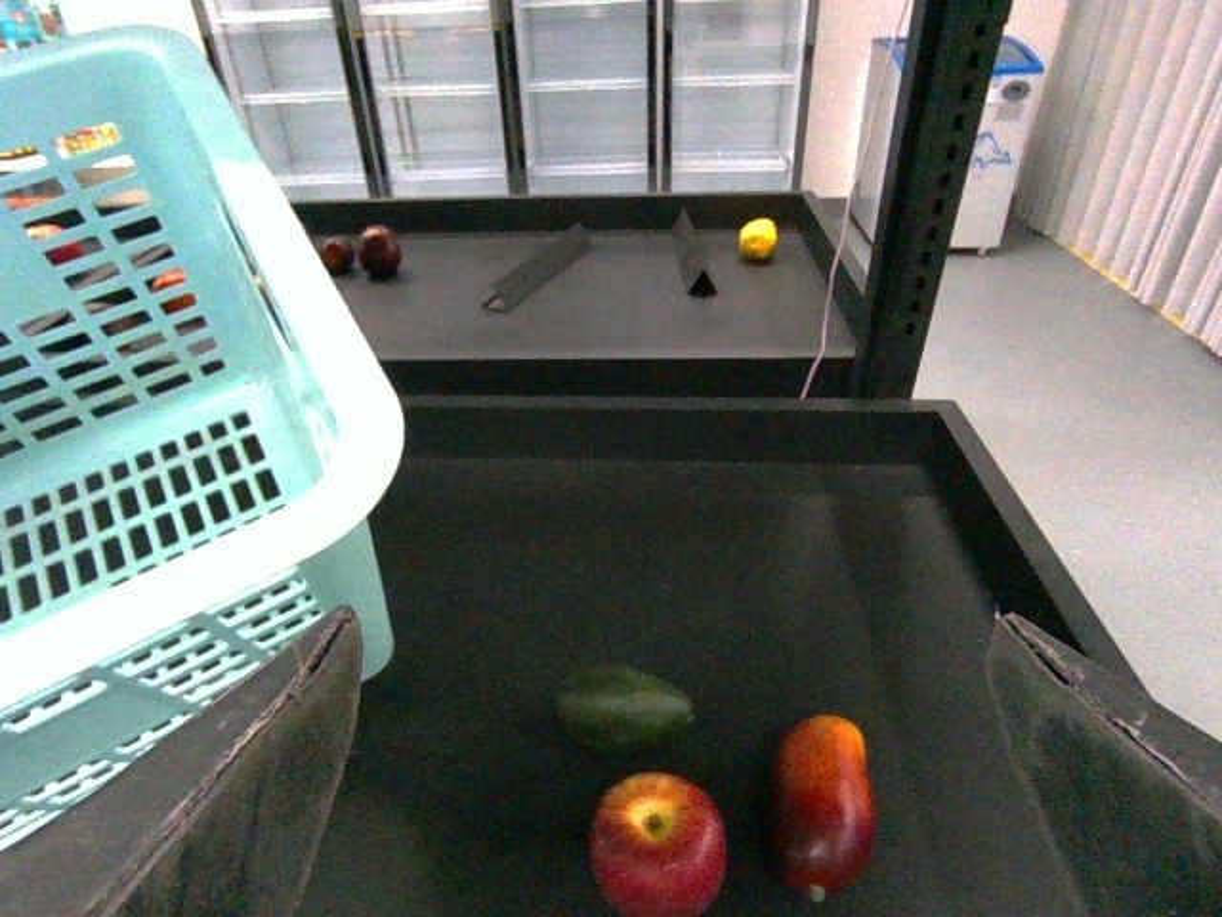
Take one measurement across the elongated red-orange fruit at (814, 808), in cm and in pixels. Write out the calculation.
Real size ≈ 6.2 cm
Endpoints: (774, 808), (875, 808)
Size in pixels = 875 - 774 = 101 px
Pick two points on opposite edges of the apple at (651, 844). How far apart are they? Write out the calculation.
Real size ≈ 7.8 cm
Endpoints: (590, 844), (726, 844)
Size in pixels = 726 - 590 = 136 px
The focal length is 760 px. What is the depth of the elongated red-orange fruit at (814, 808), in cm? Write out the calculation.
Distance from the camera = focal length × real size / size in pixels = 760 × 6.2 / 101 = 46.7 cm
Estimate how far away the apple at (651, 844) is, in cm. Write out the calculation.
Distance from the camera = focal length × real size / size in pixels = 760 × 7.8 / 136 = 43.6 cm
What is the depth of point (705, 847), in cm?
42.7
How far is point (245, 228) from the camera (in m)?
0.249
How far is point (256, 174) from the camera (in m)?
0.265
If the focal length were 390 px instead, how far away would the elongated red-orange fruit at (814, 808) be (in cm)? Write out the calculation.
Distance from the camera = focal length × real size / size in pixels = 390 × 6.2 / 101 = 23.9 cm
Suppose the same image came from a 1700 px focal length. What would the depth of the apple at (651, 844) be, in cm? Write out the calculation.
Distance from the camera = focal length × real size / size in pixels = 1700 × 7.8 / 136 = 97.5 cm
